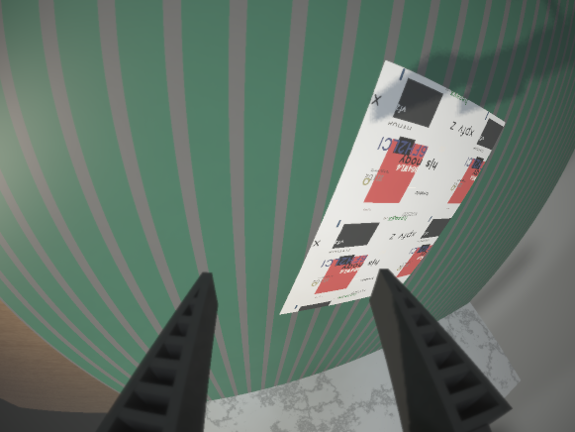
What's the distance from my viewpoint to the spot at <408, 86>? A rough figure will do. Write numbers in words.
one hundred seventy-six millimetres
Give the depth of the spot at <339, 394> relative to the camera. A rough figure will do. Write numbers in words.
six hundred eleven millimetres
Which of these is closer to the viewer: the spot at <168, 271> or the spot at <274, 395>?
the spot at <168, 271>
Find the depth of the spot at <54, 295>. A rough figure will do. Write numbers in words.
one hundred ninety-two millimetres
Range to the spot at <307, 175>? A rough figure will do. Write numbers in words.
two hundred two millimetres
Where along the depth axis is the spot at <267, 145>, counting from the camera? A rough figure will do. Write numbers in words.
one hundred seventy-four millimetres
